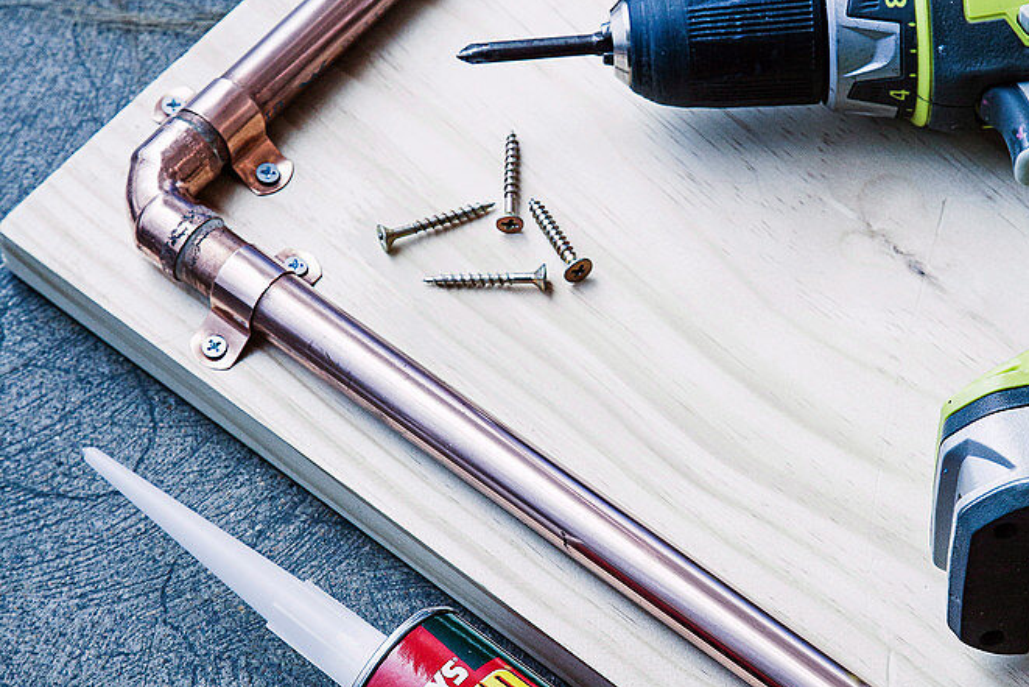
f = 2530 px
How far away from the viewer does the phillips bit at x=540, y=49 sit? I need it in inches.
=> About 30.3 inches from the camera.
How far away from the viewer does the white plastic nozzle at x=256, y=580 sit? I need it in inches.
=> About 28.4 inches from the camera.
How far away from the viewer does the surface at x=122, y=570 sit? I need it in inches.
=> About 30.3 inches from the camera.
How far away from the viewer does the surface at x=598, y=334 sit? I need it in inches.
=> About 30.0 inches from the camera.
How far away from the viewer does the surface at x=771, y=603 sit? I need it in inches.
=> About 28.6 inches from the camera.
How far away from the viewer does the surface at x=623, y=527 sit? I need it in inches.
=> About 28.5 inches from the camera.
